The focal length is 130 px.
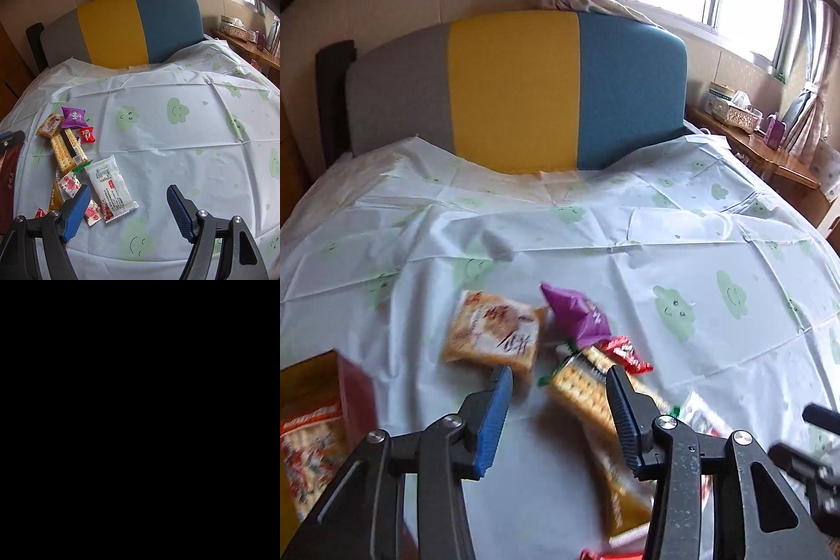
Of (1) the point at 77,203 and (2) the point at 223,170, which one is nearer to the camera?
(1) the point at 77,203

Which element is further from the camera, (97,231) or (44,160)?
(44,160)

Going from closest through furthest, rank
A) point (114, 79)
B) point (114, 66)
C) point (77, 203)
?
point (77, 203), point (114, 79), point (114, 66)

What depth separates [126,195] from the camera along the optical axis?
0.162m

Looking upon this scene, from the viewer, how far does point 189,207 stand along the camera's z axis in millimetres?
75

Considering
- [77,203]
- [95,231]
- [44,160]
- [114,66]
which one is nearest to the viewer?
[77,203]

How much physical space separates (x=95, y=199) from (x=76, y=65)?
0.768 m

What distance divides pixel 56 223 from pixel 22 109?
0.607 meters

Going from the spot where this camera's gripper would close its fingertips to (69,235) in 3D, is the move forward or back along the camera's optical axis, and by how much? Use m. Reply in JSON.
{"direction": "back", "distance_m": 0.070}

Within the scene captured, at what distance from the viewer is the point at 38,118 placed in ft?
0.963

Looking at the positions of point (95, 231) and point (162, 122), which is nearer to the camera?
point (95, 231)

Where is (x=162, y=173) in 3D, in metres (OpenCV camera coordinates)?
(0.033, 0.047, 0.183)

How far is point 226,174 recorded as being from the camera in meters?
0.165

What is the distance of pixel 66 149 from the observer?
19.7cm

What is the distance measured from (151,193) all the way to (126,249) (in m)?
0.086

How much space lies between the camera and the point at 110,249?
0.128 meters

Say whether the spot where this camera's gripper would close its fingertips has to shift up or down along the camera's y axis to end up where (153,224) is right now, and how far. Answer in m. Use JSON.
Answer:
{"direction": "down", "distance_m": 0.061}

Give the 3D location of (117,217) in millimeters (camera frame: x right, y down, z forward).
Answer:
(-29, 104, 154)

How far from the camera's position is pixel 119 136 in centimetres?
22.8

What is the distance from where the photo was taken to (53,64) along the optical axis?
71.7cm

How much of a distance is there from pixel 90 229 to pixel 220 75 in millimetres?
459

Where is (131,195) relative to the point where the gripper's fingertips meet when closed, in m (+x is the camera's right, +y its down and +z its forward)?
(-0.002, 0.030, 0.045)

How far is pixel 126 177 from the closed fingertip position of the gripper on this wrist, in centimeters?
6.2

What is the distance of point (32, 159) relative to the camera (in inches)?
8.86

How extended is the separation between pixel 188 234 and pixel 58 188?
0.199m

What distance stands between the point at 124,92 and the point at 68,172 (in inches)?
8.18

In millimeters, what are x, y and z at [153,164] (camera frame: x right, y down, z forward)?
(20, 36, 193)
